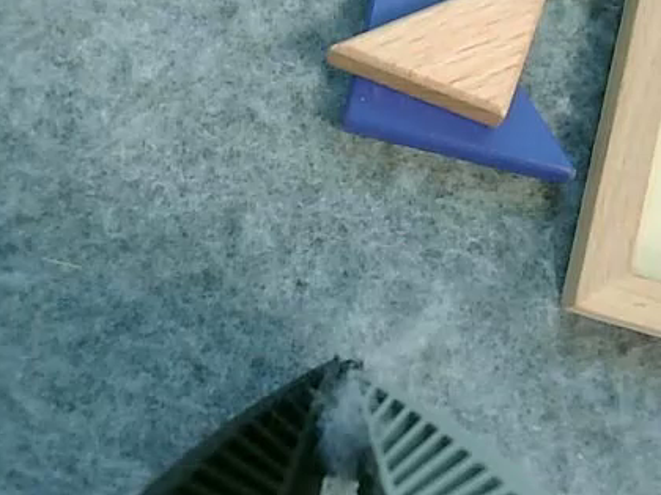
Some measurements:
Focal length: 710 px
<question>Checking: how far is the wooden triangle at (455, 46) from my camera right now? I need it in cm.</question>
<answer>Approximately 13 cm.</answer>
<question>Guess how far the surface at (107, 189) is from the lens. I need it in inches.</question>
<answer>The depth is 6 in.</answer>
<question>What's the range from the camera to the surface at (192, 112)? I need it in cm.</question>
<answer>15 cm from the camera.</answer>
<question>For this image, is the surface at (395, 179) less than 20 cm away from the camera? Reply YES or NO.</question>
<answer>YES</answer>
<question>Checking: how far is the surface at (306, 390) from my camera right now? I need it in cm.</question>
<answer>12 cm from the camera.</answer>
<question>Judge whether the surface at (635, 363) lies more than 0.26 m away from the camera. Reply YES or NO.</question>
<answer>NO</answer>
